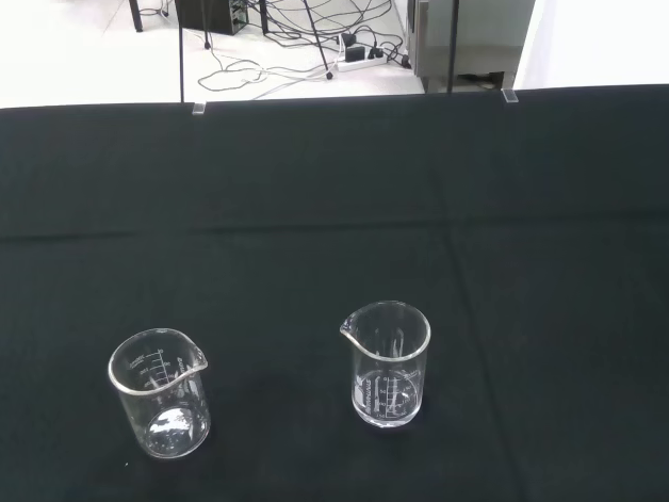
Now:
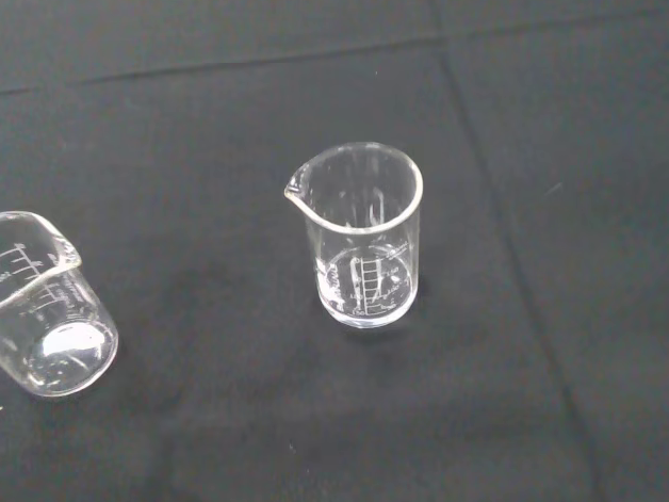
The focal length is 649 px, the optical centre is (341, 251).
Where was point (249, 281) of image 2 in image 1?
[302, 388]
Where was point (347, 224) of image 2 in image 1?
[377, 352]
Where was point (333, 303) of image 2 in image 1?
[363, 407]
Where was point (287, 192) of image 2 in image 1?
[341, 329]
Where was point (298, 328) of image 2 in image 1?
[336, 424]
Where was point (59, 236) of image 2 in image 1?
[195, 346]
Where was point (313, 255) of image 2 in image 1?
[353, 372]
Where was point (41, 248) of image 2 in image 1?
[173, 354]
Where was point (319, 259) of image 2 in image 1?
[357, 375]
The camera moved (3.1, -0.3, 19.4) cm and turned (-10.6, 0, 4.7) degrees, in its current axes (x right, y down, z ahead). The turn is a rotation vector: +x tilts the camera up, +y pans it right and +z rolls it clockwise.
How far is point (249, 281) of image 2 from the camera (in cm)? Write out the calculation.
Match in image 1: (302, 388)
Lens distortion: small
Corrected for the turn = (302, 388) rotated by (10.6, 0, -4.7) degrees = (309, 269)
Disparity in x = 309 − 249 = 60 px
Pixels from centre = 309 − 341 = -32 px
Depth = (focal length × move right − pixels from centre × move ahead) / disparity = (649 × 3.1 − (-32) × 19.4) / 60 = (2011.9 − (-620.8)) / 60 = 2632.7 / 60 = 43.9 cm
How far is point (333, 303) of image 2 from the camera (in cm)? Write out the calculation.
Match in image 1: (363, 407)
Lens distortion: small
Corrected for the turn = (363, 407) rotated by (10.6, 0, -4.7) degrees = (370, 282)
Disparity in x = 370 − 333 = 37 px
Pixels from centre = 370 − 341 = 29 px
Depth = (focal length × move right − pixels from centre × move ahead) / disparity = (649 × 3.1 − 29 × 19.4) / 37 = (2011.9 − 562.6) / 37 = 1449.3 / 37 = 39.2 cm
